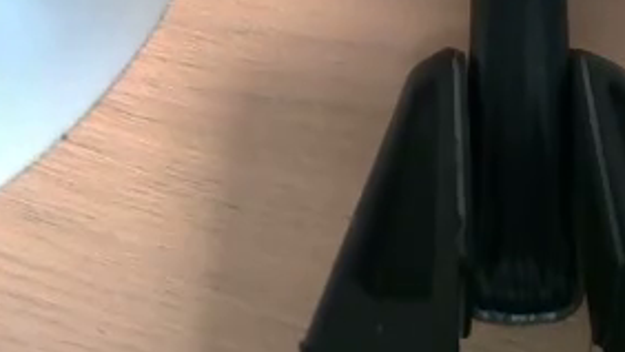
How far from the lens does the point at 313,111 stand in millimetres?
149

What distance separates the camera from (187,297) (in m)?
0.149

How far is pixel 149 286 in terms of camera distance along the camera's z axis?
0.495 ft

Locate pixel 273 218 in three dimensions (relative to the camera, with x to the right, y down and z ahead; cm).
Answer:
(-0.7, 0.8, 14.8)

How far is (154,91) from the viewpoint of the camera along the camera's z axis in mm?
154

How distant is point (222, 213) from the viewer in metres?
0.150

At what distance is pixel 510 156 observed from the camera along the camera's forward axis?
11.5 centimetres

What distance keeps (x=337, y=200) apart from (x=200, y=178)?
2.8cm

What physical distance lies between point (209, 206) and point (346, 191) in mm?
27

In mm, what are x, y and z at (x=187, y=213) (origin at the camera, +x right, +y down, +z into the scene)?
(-23, 7, 151)

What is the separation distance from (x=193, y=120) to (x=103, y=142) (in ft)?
0.059

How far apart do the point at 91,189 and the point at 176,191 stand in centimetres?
1.6

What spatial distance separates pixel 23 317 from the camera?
15.6cm

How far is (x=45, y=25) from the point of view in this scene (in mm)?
123

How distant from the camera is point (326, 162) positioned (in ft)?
0.483

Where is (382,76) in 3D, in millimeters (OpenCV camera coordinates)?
(14, -20, 146)

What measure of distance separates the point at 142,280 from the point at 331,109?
0.048 metres

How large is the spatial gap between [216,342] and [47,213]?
0.042m
